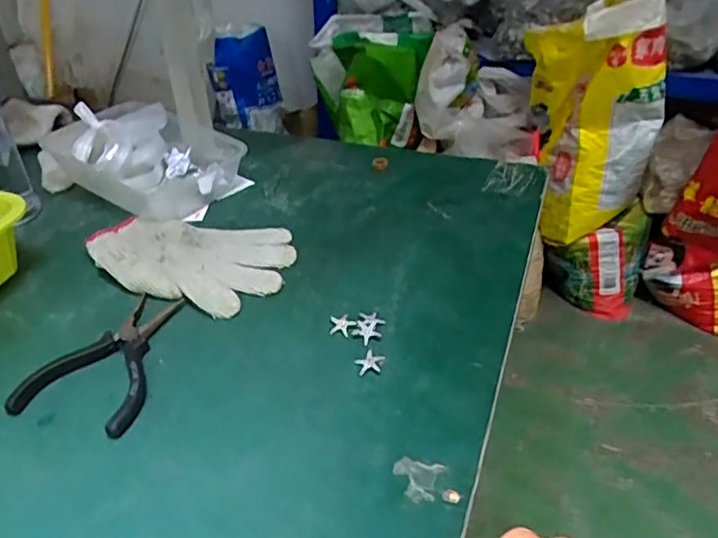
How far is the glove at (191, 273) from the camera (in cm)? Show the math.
Opposite edges: (85, 245), (296, 260)
Physical size ≈ 21.1 cm
Apparent size = √((296 - 85)² + (260 - 245)²) = 212 px
Focal length ≈ 590 px
Distance from the camera = focal length · physical size / apparent size = 590 · 21.1 / 212 = 58.7 cm
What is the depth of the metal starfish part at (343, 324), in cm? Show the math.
Opposite edges: (331, 322), (356, 322)
Physical size ≈ 2.2 cm
Apparent size = 356 - 331 = 25 px
Distance from the camera = focal length · physical size / apparent size = 590 · 2.2 / 25 = 51.9 cm
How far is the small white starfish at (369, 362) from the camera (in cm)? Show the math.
Opposite edges: (354, 362), (383, 362)
Physical size ≈ 2.4 cm
Apparent size = 383 - 354 = 29 px
Distance from the camera = focal length · physical size / apparent size = 590 · 2.4 / 29 = 48.8 cm
